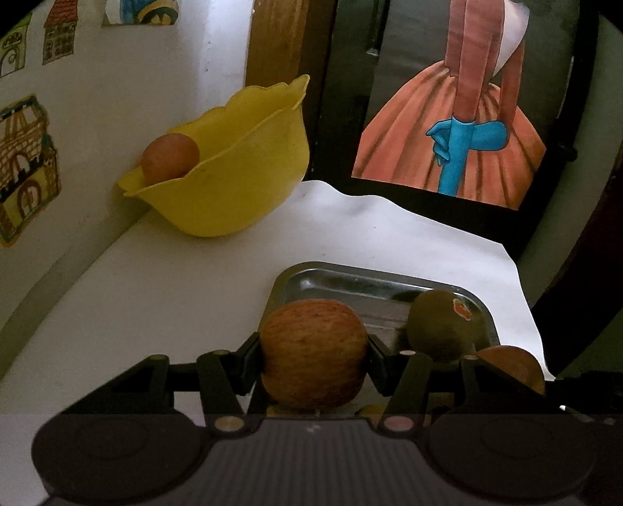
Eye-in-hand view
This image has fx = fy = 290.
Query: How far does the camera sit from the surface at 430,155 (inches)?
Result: That's 25.2 in.
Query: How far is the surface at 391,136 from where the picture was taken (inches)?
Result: About 23.9 in.
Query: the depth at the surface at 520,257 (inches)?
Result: The depth is 35.9 in.
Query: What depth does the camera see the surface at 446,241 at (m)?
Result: That's 0.358 m.
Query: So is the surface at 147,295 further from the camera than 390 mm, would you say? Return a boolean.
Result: False
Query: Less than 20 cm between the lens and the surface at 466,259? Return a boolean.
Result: False
